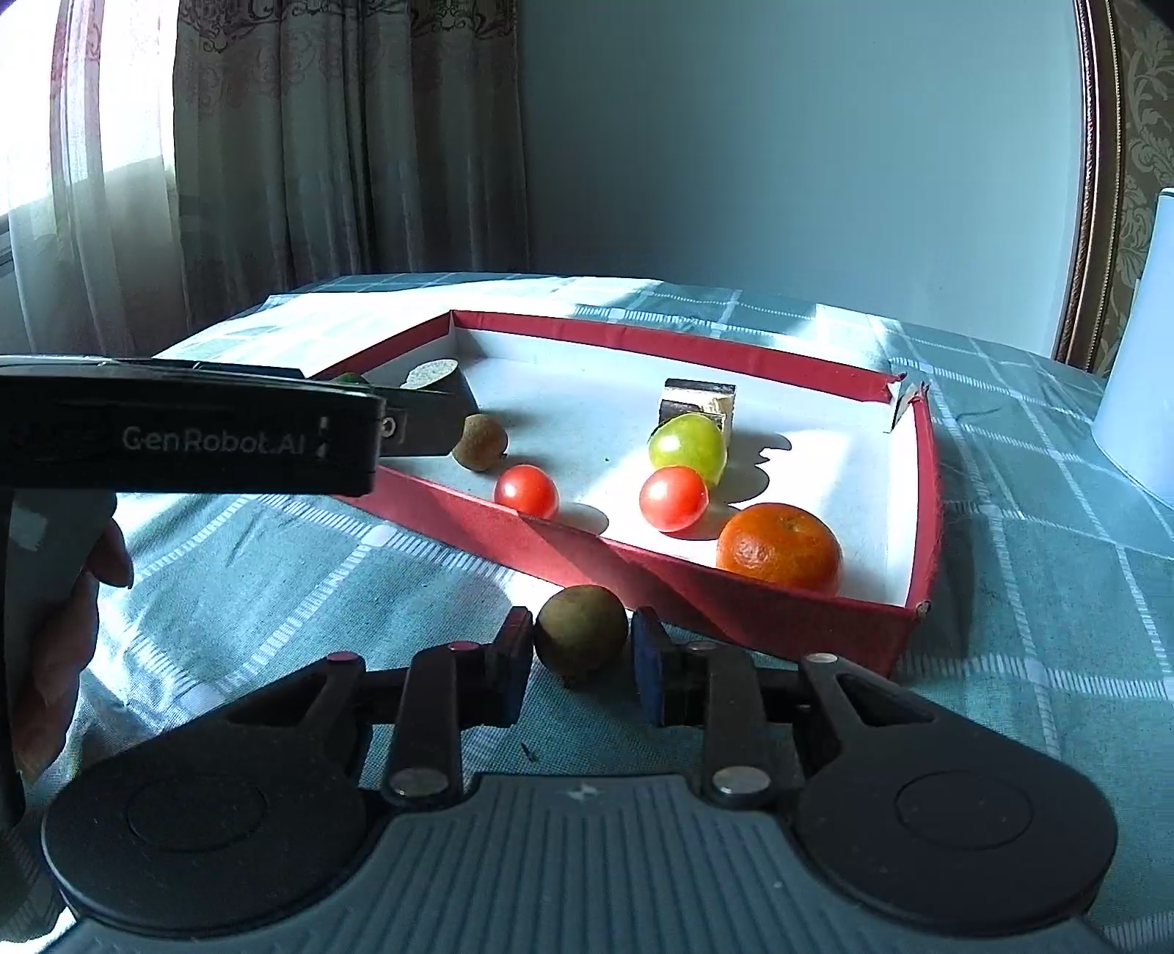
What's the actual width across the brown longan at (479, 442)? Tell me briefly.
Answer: Around 2.2 cm, I'd say.
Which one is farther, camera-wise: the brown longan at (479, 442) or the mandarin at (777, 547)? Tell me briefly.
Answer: The more distant is the brown longan.
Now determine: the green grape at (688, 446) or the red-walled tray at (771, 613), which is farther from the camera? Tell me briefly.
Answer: The green grape is the more distant one.
